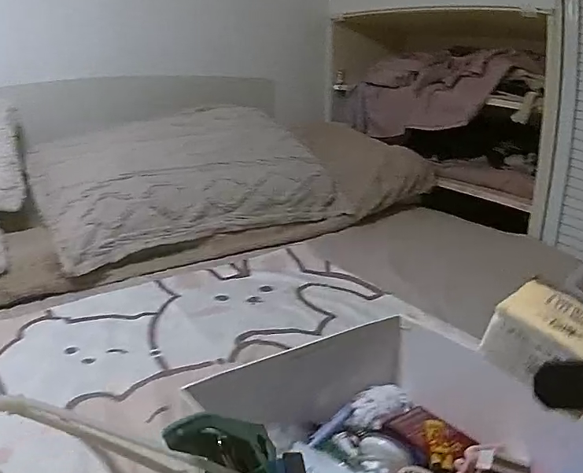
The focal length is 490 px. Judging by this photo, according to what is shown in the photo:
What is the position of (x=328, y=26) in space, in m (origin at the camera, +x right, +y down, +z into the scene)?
(0.141, -0.762, 1.620)

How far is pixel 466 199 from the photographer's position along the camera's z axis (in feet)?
4.52

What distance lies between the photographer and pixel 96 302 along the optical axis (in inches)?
30.28

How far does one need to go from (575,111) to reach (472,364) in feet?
2.98

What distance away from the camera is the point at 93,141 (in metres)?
1.07

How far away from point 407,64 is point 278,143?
21.71 inches

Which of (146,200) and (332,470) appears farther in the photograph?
(146,200)

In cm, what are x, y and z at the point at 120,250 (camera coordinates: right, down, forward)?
(-32.3, 1.9, 88.6)

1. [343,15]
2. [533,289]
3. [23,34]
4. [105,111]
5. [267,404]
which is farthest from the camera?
[343,15]

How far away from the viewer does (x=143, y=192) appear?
957 mm

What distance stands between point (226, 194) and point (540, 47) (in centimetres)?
103.3

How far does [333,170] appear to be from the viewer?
129.2 centimetres

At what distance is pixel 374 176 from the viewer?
1283mm

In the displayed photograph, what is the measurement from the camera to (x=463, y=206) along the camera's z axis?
138.4 centimetres

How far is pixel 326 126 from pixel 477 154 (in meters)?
0.49

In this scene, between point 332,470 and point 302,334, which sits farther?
point 302,334

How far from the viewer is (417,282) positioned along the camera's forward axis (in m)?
0.89
